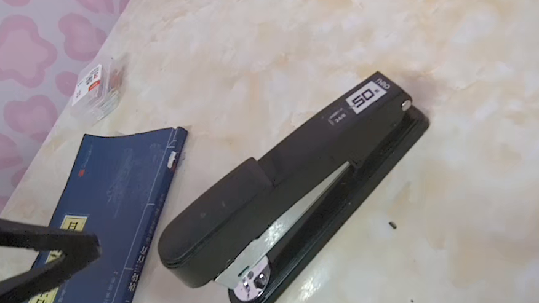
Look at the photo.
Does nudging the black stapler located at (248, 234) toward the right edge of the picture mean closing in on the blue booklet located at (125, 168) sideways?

no

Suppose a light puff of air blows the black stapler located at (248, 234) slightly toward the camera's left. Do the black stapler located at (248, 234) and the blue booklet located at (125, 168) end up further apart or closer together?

closer together

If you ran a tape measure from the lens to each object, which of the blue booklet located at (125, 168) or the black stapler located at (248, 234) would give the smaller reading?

the black stapler

